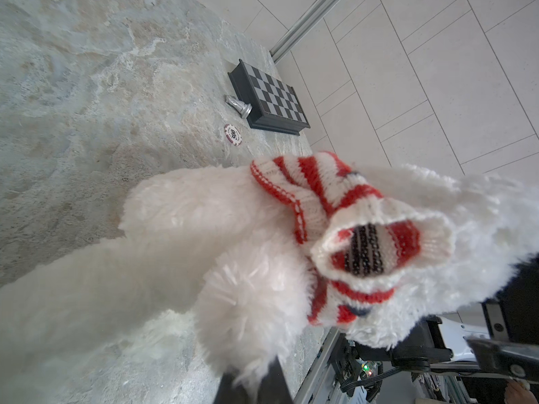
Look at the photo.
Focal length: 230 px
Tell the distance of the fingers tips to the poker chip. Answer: 0.376 m
